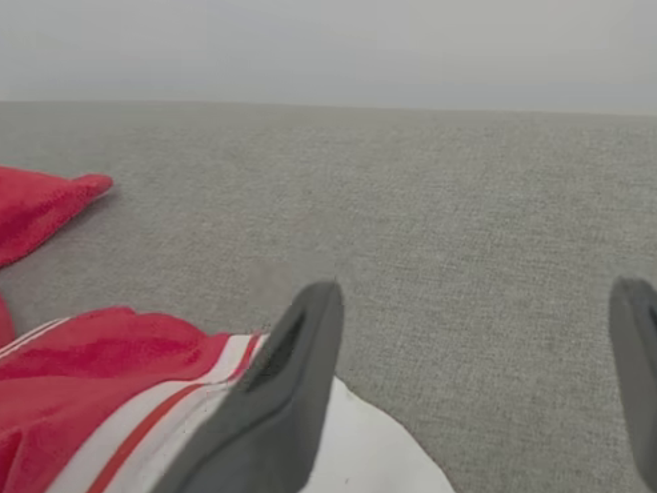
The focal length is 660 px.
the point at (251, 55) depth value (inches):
23.1
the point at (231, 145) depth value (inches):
16.3
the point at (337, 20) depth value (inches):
20.9
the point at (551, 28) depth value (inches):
18.3
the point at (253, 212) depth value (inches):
13.8
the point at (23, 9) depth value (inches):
25.6
